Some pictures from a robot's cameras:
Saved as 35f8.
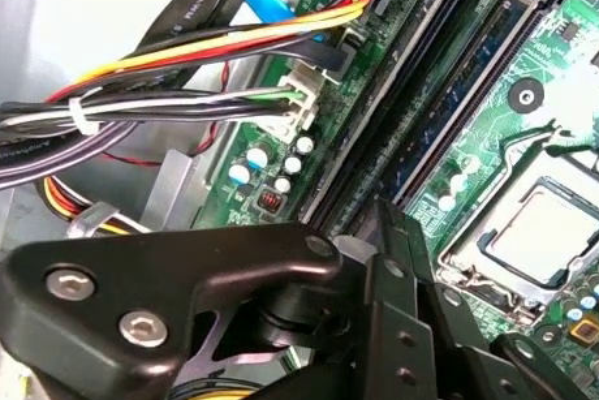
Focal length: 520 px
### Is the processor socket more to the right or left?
right

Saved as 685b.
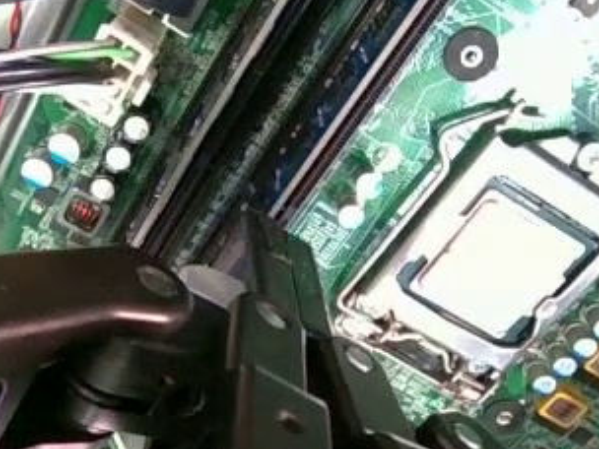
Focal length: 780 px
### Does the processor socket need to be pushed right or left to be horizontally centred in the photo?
left

